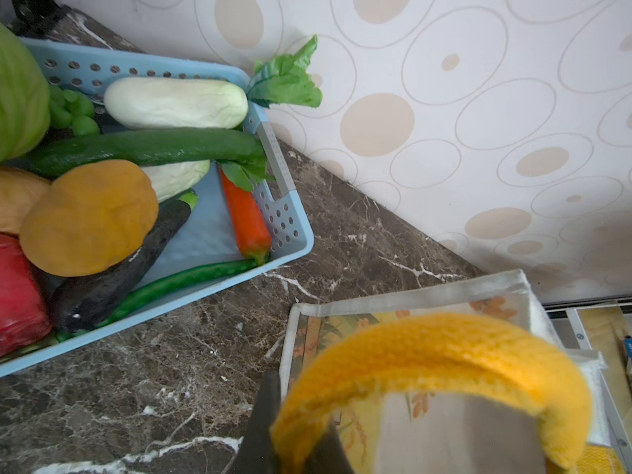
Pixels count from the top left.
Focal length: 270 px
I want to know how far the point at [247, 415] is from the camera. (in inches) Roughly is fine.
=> Close to 10 inches.
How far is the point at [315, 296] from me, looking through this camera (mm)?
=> Roughly 363 millimetres.
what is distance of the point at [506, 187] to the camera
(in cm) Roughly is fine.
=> Estimated at 48 centimetres.
